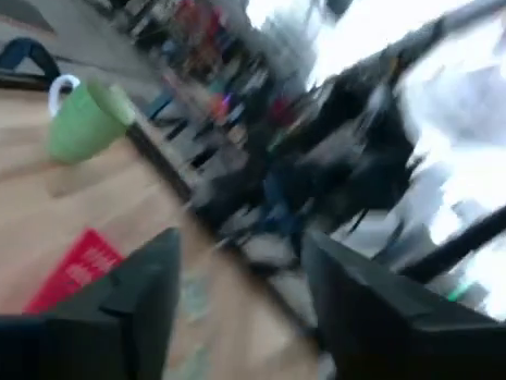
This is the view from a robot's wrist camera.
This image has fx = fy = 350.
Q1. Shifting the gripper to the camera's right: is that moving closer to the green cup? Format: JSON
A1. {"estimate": "no"}

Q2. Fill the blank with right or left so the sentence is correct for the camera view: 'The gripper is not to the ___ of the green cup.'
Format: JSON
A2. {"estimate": "left"}

